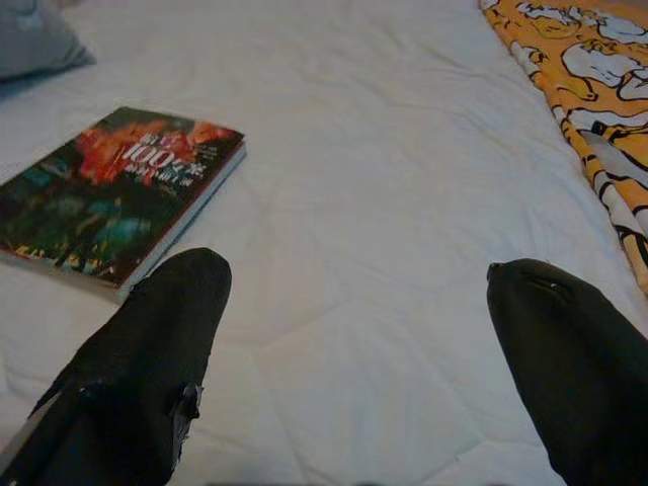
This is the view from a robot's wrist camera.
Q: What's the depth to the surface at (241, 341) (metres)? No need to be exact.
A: 0.29 metres.
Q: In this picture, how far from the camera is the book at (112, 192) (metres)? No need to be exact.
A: 0.35 metres.
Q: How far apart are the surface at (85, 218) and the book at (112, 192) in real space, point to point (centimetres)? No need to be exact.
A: 3 centimetres.
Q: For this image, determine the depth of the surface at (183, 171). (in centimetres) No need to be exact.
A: 37 centimetres.
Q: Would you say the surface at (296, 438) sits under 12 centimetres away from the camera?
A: Nope.
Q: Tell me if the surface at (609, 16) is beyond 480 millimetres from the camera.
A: Yep.
